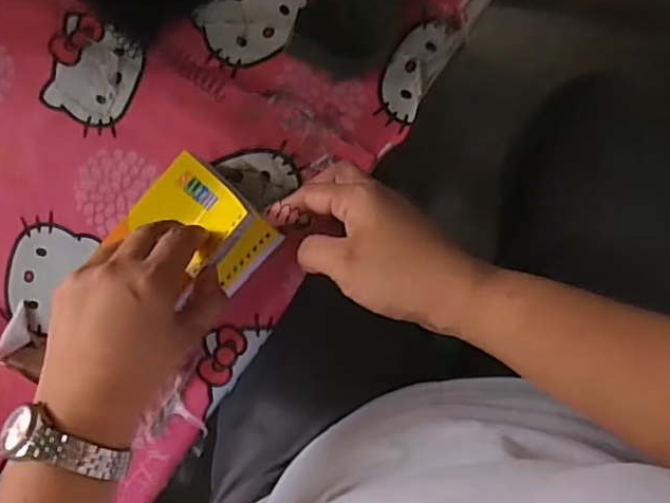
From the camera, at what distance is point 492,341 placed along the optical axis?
0.325 metres

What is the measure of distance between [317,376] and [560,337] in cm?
20.8

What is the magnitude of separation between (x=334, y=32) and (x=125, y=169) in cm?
18.2

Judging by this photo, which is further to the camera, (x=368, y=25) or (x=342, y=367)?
(x=342, y=367)

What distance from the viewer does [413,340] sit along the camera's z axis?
0.463 meters

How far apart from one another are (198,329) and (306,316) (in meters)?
0.149

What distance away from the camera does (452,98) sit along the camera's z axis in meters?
1.345

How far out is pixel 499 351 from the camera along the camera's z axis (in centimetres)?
32.7

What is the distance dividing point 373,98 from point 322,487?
26.3cm

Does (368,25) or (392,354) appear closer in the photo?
(368,25)

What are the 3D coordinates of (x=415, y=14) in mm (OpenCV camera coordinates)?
(58, -171, 433)

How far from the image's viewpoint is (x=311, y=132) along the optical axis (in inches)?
17.09

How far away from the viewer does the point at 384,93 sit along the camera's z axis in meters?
0.436

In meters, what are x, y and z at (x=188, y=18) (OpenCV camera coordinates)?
(-0.108, -0.172, 0.435)

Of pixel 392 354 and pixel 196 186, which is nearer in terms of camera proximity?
pixel 196 186

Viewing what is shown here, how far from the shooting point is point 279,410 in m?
0.442

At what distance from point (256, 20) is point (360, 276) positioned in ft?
0.726

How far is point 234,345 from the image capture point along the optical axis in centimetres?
43.5

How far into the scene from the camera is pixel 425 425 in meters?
0.378

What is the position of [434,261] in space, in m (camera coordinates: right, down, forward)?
(0.053, 0.005, 0.327)

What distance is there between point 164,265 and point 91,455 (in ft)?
0.333
